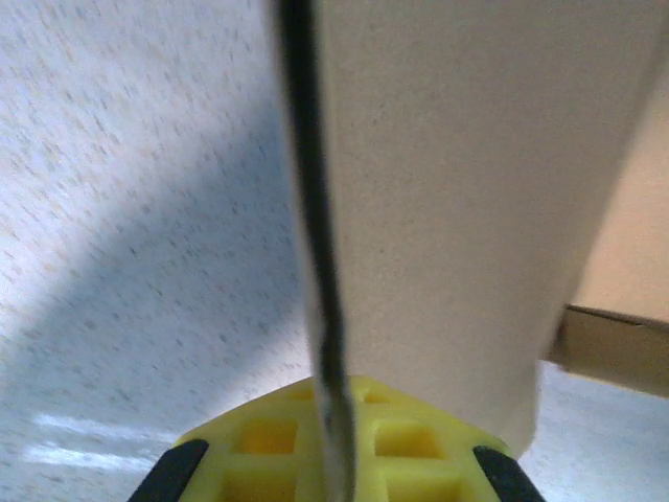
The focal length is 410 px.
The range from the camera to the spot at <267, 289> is 11.3 inches.
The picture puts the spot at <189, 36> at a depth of 9.9 inches.
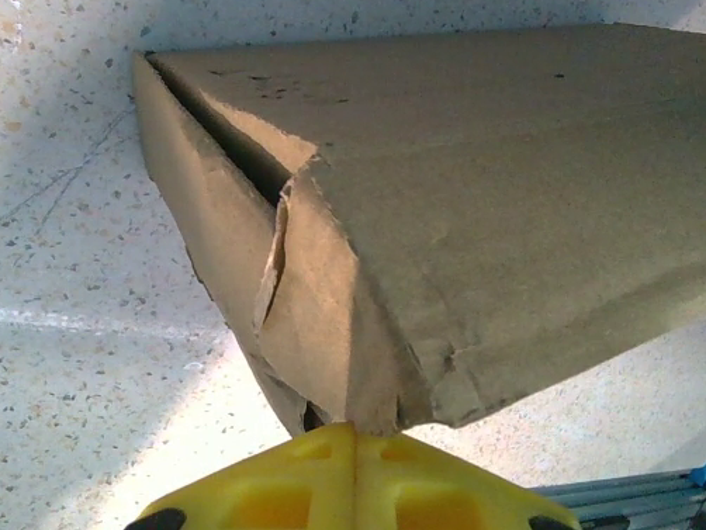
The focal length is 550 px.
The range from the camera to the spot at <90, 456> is 10.8 inches.
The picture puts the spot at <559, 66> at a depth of 7.8 inches.
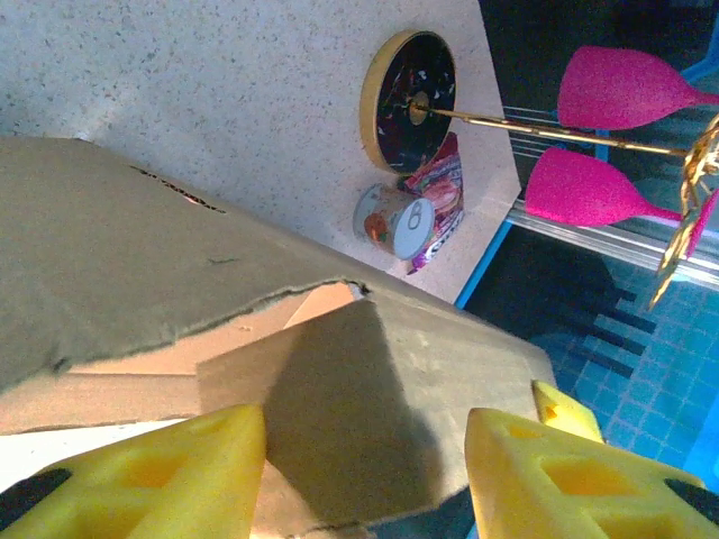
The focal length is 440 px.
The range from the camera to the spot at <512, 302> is 33.1 inches.
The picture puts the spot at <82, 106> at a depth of 10.7 inches.
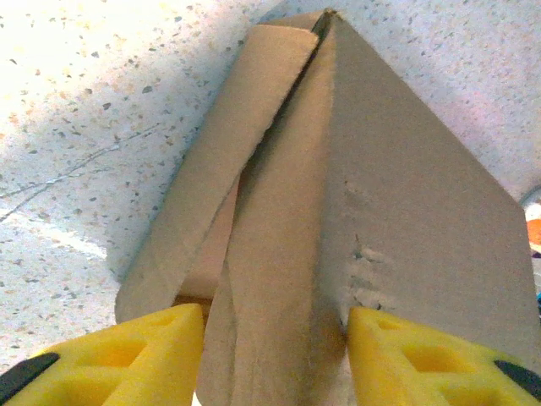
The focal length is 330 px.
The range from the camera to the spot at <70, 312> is 7.2 inches.
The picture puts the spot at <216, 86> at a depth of 6.4 inches.
